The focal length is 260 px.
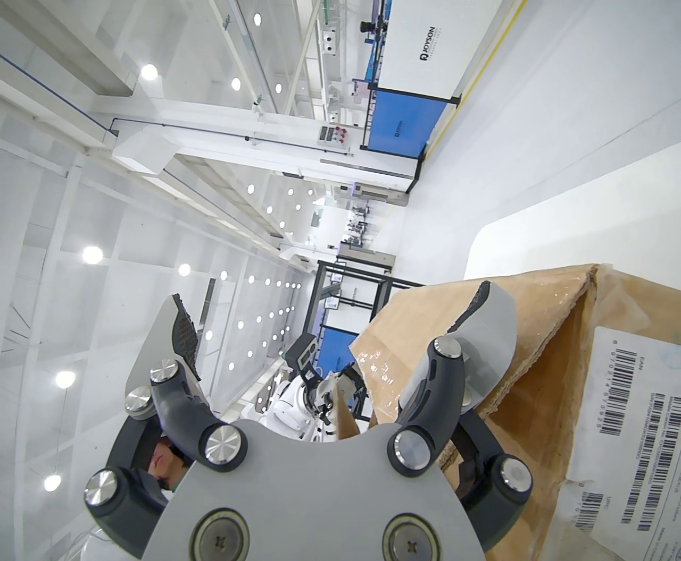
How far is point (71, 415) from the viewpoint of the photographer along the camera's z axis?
3120mm

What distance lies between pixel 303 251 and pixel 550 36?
5042 mm

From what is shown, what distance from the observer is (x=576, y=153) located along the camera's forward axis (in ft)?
3.376

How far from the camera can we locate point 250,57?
4043 mm

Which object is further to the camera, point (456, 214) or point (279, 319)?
point (279, 319)

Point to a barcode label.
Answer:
(628, 413)

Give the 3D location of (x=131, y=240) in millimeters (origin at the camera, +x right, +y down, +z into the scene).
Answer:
(-2850, -467, 3673)

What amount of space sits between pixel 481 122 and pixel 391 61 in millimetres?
1449

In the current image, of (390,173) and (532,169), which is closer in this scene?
(532,169)

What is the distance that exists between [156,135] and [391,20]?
3172mm

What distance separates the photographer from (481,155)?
6.544ft

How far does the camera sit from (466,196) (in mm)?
2142

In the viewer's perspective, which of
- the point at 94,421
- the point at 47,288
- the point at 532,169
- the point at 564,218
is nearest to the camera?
the point at 564,218

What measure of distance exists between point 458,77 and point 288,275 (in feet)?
16.523

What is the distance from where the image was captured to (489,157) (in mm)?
1859

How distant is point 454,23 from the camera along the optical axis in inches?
88.13

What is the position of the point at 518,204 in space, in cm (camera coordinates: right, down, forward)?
(112.0, -39.3, 140.9)

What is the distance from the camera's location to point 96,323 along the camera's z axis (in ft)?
11.074
